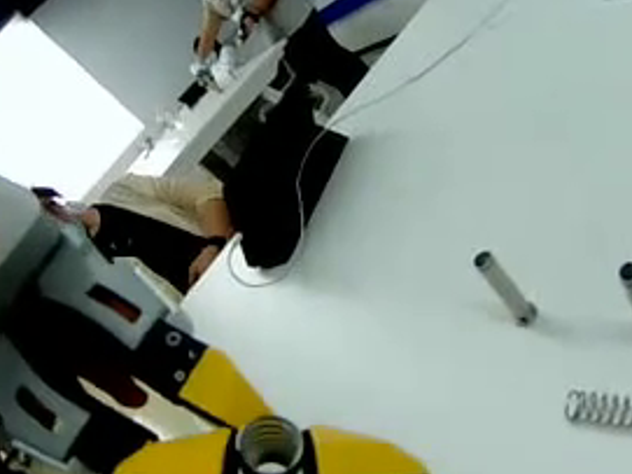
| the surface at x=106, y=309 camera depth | 0.164m |
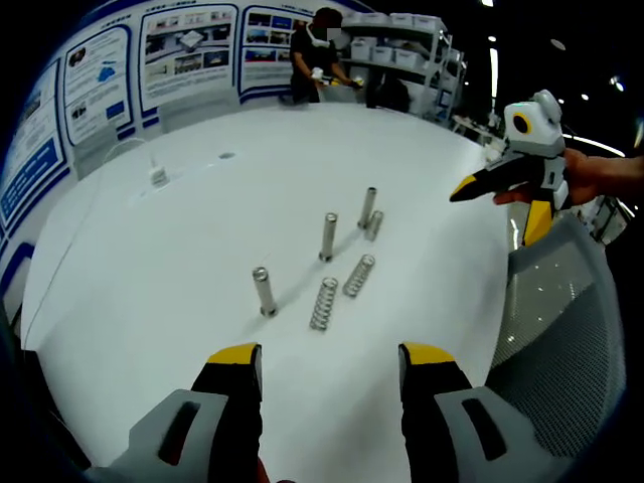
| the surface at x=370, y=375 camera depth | 0.154m |
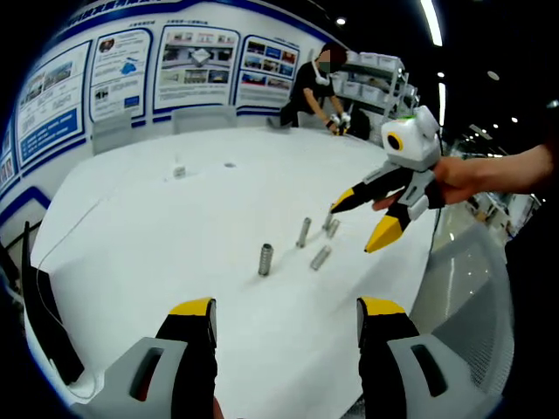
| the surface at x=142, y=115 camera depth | 1.317m |
